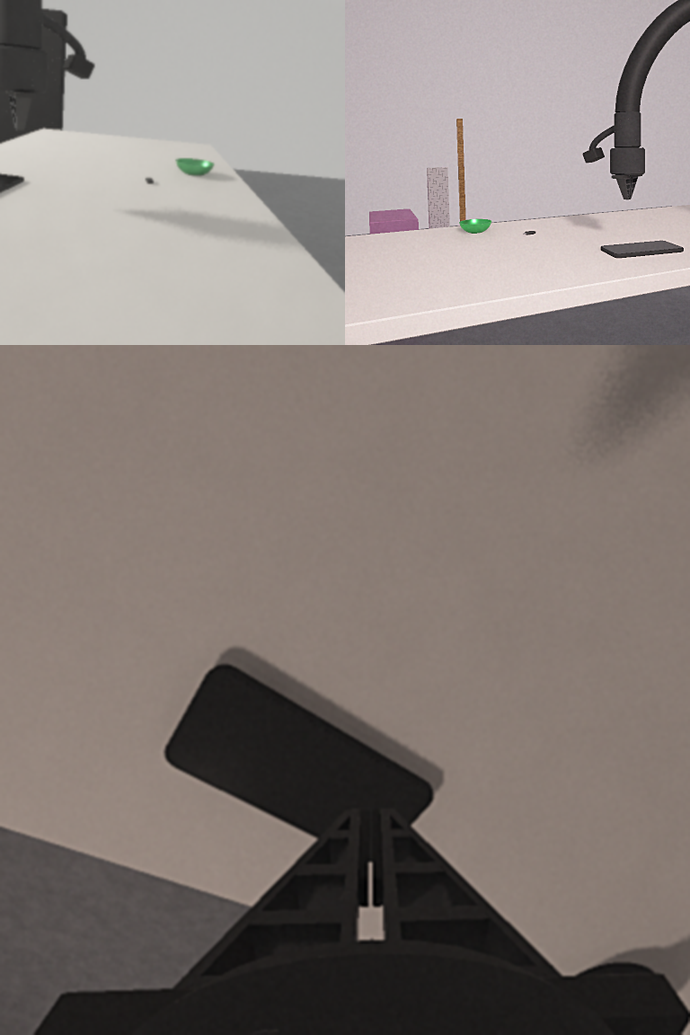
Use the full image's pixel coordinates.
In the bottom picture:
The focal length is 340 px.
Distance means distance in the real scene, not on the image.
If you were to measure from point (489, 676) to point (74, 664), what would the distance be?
214mm

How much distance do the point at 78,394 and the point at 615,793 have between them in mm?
331

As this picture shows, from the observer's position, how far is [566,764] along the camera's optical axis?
0.190m

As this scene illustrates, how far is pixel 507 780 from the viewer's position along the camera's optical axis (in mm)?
197

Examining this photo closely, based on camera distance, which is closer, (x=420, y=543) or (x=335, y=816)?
(x=420, y=543)

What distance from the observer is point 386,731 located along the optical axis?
19.1 centimetres

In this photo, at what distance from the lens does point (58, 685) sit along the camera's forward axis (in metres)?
0.195

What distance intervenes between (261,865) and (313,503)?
218 mm

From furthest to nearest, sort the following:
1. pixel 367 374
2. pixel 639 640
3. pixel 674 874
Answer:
pixel 674 874, pixel 639 640, pixel 367 374

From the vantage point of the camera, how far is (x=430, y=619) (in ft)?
0.546

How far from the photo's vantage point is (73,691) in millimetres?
196

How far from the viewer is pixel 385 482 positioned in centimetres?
14.7

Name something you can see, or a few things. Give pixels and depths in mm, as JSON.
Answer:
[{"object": "phone", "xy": [286, 757], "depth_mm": 192}]

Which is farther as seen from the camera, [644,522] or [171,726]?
[171,726]

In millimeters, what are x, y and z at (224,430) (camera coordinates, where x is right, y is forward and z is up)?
(-48, 146, 106)

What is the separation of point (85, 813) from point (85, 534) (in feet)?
0.528

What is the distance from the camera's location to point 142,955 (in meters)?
1.561

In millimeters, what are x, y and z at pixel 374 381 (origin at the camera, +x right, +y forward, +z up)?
(13, 135, 122)
